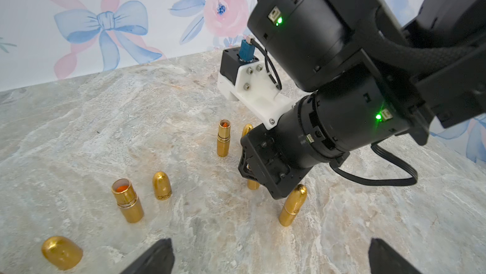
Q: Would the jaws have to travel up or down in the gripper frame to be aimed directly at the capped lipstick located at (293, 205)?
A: down
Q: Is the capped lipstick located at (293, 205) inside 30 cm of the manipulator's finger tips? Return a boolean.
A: true
